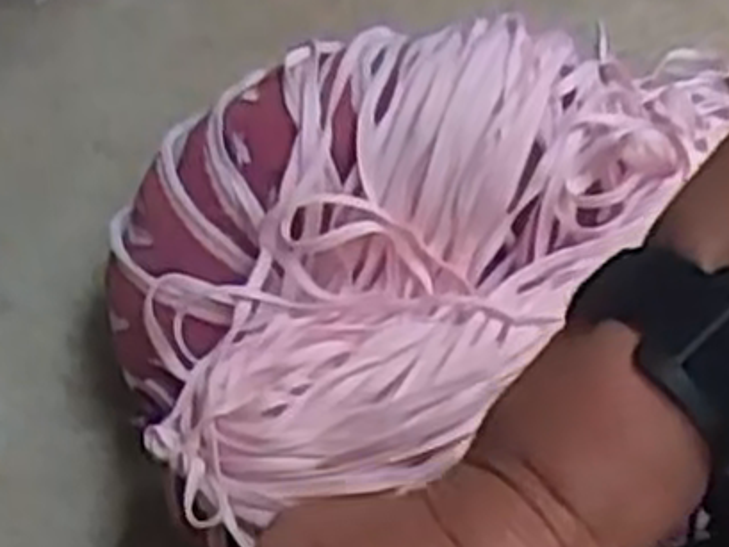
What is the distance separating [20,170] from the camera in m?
0.988

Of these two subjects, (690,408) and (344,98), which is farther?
(344,98)

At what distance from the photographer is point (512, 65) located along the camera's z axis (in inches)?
30.30

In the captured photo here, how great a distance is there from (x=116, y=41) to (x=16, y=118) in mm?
103

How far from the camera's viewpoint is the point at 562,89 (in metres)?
0.761

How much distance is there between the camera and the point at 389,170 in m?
0.745

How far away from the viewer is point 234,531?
0.654 metres

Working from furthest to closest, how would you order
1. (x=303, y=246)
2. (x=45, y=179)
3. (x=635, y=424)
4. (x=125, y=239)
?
(x=45, y=179), (x=125, y=239), (x=303, y=246), (x=635, y=424)

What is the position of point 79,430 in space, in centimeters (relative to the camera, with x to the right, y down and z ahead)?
(-18.4, 10.1, 84.5)

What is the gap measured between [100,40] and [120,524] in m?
0.417

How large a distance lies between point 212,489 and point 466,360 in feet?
0.464

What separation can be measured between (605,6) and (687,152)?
400 mm

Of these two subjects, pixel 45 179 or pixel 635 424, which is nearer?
pixel 635 424

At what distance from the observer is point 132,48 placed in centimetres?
106.6

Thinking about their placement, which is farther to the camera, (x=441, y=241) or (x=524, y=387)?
(x=441, y=241)

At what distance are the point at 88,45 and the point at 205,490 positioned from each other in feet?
1.641

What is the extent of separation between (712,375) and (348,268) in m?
0.435

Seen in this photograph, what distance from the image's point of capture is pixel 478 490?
1.097 ft

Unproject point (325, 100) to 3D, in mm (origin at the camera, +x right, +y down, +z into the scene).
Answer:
(-23, -96, 756)

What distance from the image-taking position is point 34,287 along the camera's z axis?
0.934 m

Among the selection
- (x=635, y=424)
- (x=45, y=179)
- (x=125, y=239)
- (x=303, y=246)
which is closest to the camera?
(x=635, y=424)

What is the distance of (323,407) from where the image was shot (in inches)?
26.06

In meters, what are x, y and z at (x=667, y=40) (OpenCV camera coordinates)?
(0.245, -0.188, 1.122)
